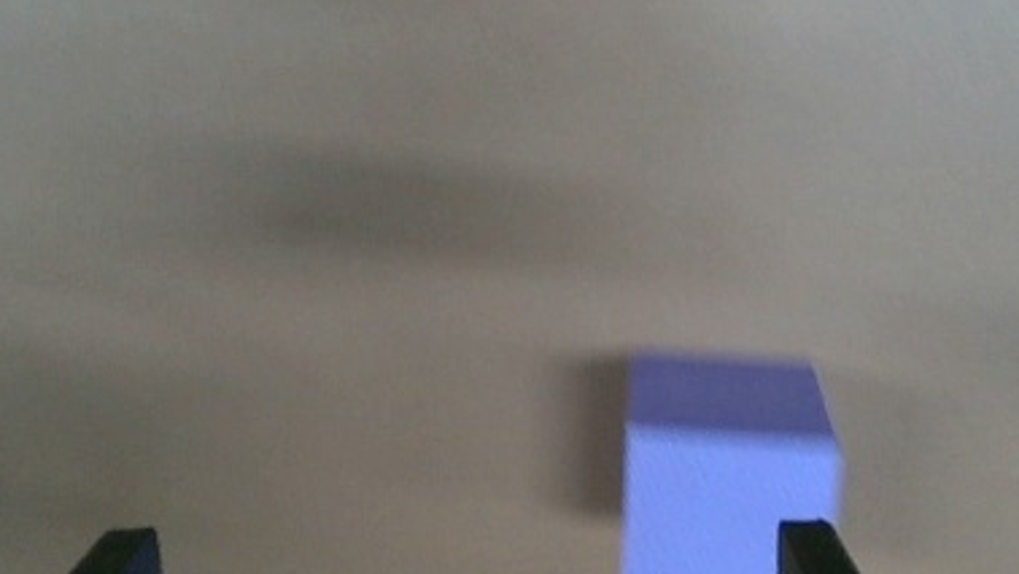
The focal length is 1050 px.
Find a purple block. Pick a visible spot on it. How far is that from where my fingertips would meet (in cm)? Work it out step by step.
Where the fingertips would meet: at (471, 545), depth: about 16.4 cm
Purple block: at (726, 491), depth: about 30.0 cm
Ahead = object depth - fingertip depth = 30.0 - 16.4 = 13.6 cm
Right of the fingertips: about 6.4 cm
Down from the fingertips: about 3.4 cm
Total distance = sqrt(ahead^2 + right^2 + down^2) = sqrt(13.6^2 + 6.4^2 + 3.4^2) = 15.4 cm
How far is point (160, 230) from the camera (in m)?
0.372
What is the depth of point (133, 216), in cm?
37.2
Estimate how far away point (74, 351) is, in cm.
38.9
